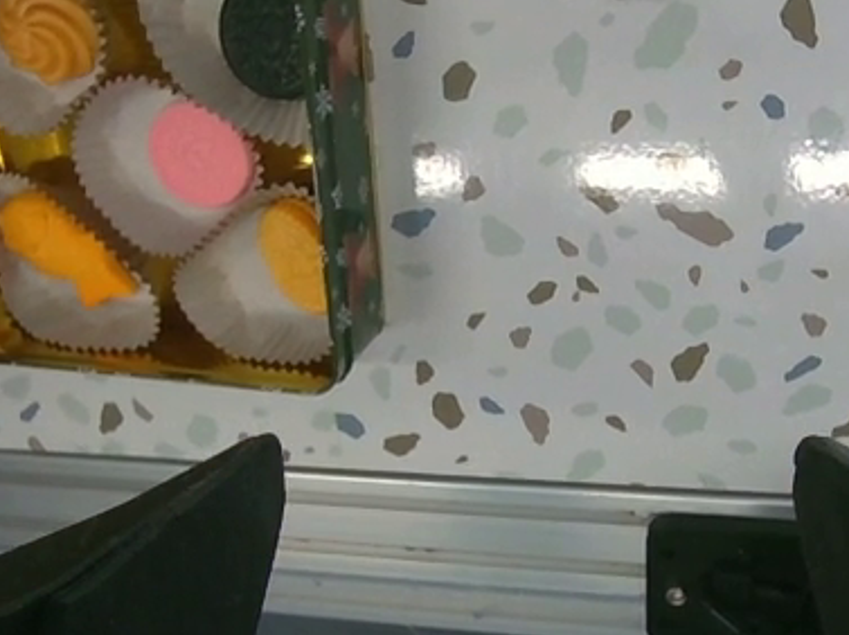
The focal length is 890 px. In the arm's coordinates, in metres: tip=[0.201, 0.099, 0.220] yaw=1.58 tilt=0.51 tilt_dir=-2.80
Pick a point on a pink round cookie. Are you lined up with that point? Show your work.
Pink round cookie: pixel (199, 156)
Spot straight below the gripper: (642, 185)
Gap right in the image ≈ -0.178 m
Gap up in the image ≈ 0.009 m
Image right, in the arm's axes = (cos(yaw), sin(yaw)) = (cos(1.58), sin(1.58)) = (-0.009, 1.000)
Image up, in the arm's axes = (-sin(yaw), cos(yaw)) = (-1.000, -0.009)
Move = gap right * image right + gap up * image up = -0.178 * (-0.009, 1.000) + 0.009 * (-1.000, -0.009) = (-0.007, -0.178) m
New position = tip + move = (0.201, 0.099) + (-0.007, -0.178) = (0.194, -0.079) m
Distance to move = sqrt((-0.007)^2 + (-0.178)^2) = 0.178 m
Lined up (within 0.02 m)? 0.178 >= 0.02, so no
